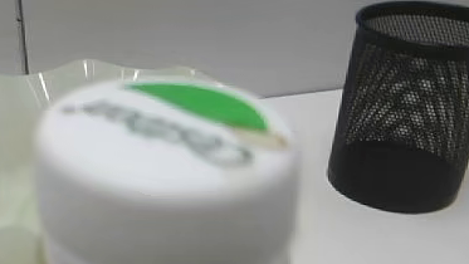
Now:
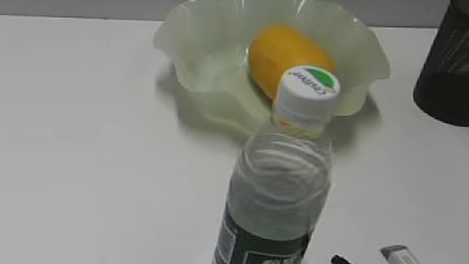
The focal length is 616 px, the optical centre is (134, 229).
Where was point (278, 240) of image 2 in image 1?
out of view
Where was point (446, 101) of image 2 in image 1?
[386, 180]
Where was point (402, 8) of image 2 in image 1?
[269, 73]
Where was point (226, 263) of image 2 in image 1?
out of view
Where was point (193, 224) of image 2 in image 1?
out of view
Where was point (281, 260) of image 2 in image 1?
out of view
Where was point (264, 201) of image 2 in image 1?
out of view
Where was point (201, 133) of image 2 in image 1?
out of view
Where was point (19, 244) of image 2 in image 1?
out of view
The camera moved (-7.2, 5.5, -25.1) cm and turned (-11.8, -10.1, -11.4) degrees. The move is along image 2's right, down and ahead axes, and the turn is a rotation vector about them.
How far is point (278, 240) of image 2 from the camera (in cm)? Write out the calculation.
In image 1: out of view, so can't triangulate
Depth by eye ≈ 36.1 cm
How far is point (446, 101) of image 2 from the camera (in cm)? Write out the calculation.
In image 1: (386, 180)
Lens distortion: small
Without the rotation = (386, 180) rotated by (11.8, 10.1, 11.4) degrees = (554, 108)
Shift in x = 554 - 446 = 108 px
Pixels from centre = 554 - 134 = 420 px
Depth = (focal length * move right - pixels from centre * move ahead) / shift = (616 * (-7.2) - 420 * (-25.1)) / 108 = (-4435.2 - (-10542)) / 108 = 6106.8 / 108 = 56.5 cm
